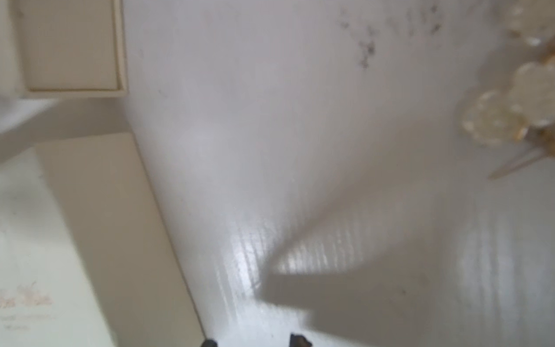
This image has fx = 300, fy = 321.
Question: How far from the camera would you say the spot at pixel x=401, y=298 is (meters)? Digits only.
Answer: 0.089

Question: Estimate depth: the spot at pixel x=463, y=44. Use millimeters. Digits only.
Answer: 73

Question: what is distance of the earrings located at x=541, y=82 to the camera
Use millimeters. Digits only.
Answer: 70

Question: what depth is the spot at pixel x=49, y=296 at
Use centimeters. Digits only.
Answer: 8.6

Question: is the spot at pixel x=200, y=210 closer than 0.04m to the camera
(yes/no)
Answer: No

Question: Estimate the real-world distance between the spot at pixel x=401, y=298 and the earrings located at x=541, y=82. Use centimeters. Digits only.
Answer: 5.8

